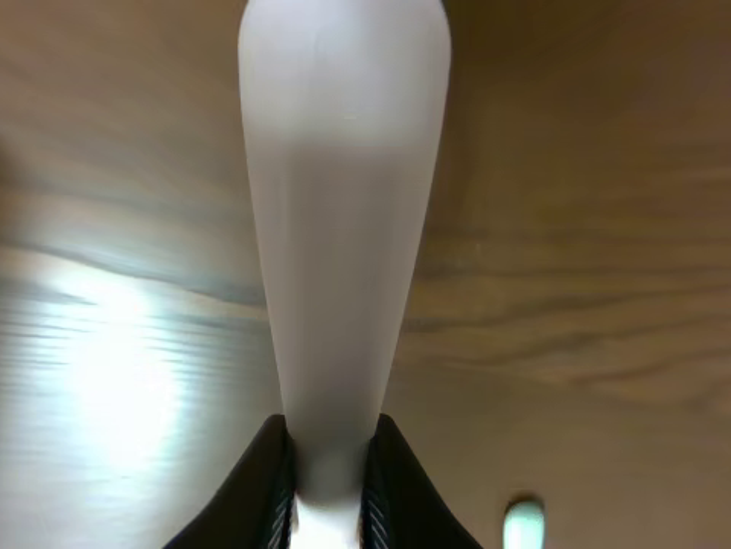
i need the depth for the surface at x=672, y=188
A rough figure will do.
around 22 cm
If I'm looking through this camera, how far away is the surface at x=177, y=156? A rough figure will do.
around 19 cm
How far is the surface at x=5, y=73 from me, looking through this camera? A rough figure will do.
around 17 cm
Along the viewing direction, how far away is the surface at x=229, y=331? A rough figure will do.
around 21 cm
So how far is the surface at x=229, y=331 from the surface at x=177, y=156? A rough figure will do.
around 8 cm
Compute the depth of the surface at x=660, y=253 in camera coordinates. A rough figure will do.
around 23 cm
Does the surface at x=679, y=407 lie beyond 53 cm of the camera?
no
how far away is the surface at x=625, y=406 from the camera in this shot
A rough figure will do.
around 26 cm
